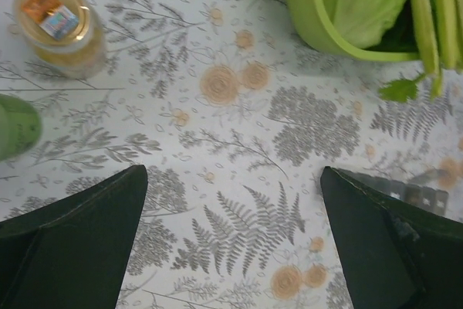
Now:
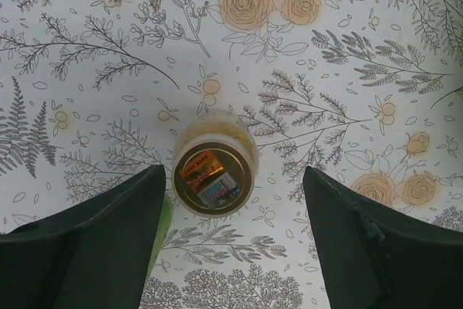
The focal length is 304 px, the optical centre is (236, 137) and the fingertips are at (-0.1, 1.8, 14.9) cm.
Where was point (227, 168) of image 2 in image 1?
[64, 2]
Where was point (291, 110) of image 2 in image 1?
[137, 18]
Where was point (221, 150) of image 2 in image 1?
out of view
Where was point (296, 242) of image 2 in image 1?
[167, 135]
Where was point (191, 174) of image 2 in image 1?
[32, 8]
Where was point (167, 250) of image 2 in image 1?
[43, 164]
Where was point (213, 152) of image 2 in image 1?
out of view
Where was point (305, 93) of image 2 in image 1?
[146, 3]
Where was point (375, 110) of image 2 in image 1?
[205, 15]
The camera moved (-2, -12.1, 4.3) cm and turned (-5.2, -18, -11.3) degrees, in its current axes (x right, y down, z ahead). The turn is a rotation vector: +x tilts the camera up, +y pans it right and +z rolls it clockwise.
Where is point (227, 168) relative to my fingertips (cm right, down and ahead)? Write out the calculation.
Match in image 1: (64, 2)
Lens distortion: small
With the camera's turn undone = (64, 2) rotated by (5.2, 18, 11.3) degrees = (198, -37)
Parallax in y = -37 − 168 = -205 px
Pixels from centre = -37 − 137 = -174 px
Depth = (focal length × move down − pixels from centre × move ahead) / parallax = (304 × (-12.1) − (-174) × 4.3) / (-205) = (-3678.4 − (-748.2)) / (-205) = -2930.2 / (-205) = 14.3 cm
Right of the camera = (x − centre x) × depth / focal length = (227 − 236) × 14.3 / 304 = -0.4 cm
Down from the camera = (y − centre y) × depth / focal length = (168 − 137) × 14.3 / 304 = 1.5 cm
Offset = (right, down, depth) − fingertips = (-0.4, 1.5, 14.3) − (-0.1, 1.8, 14.9) = (-0.3, -0.3, -0.6) cm
Between the fingers? yes
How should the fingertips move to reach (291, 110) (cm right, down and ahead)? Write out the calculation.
Match in image 1: (137, 18)
Lens distortion: small
With the camera's turn undone = (137, 18) rotated by (5.2, 18, 11.3) degrees = (261, -18)
Parallax in y = -18 − 110 = -128 px
Pixels from centre = -18 − 137 = -155 px
Depth = (focal length × move down − pixels from centre × move ahead) / parallax = (304 × (-12.1) − (-155) × 4.3) / (-128) = (-3678.4 − (-666.5)) / (-128) = -3011.9 / (-128) = 23.5 cm
Right of the camera = (x − centre x) × depth / focal length = (291 − 236) × 23.5 / 304 = 4.3 cm
Down from the camera = (y − centre y) × depth / focal length = (110 − 137) × 23.5 / 304 = -2.1 cm
Offset = (right, down, depth) − fingertips = (4.3, -2.1, 23.5) − (-0.1, 1.8, 14.9) = (4.4, -3.9, 8.6) cm
Between the fingers? no
